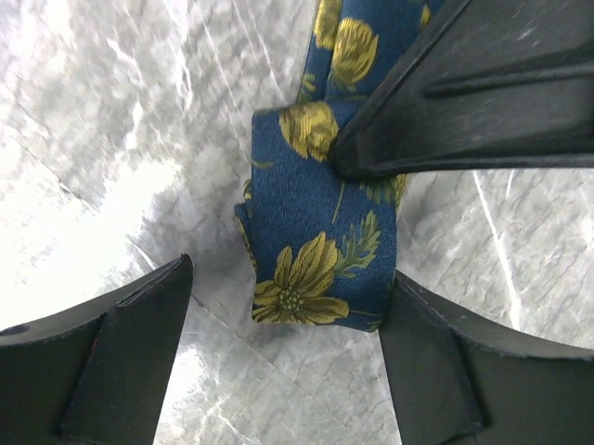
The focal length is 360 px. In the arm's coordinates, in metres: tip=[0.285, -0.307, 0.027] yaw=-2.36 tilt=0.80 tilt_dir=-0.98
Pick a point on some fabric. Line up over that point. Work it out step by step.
Fabric: at (318, 231)
Going straight down, the gripper lands at: (281, 267)
Offset right in the image ~ 0.008 m
Offset up in the image ~ 0.019 m
Image right, in the arm's axes = (cos(yaw), sin(yaw)) = (cos(-2.36), sin(-2.36)) = (-0.710, -0.704)
Image up, in the arm's axes = (-sin(yaw), cos(yaw)) = (0.704, -0.710)
Move = offset right * image right + offset up * image up = 0.008 * (-0.710, -0.704) + 0.019 * (0.704, -0.710) = (0.008, -0.019) m
Goal = tip + move = (0.285, -0.307) + (0.008, -0.019) = (0.293, -0.326) m
Length of the move = sqrt(0.008**2 + (-0.019)**2) = 0.021 m
Already lined up (within 0.02 m)? 0.021 >= 0.02, so no
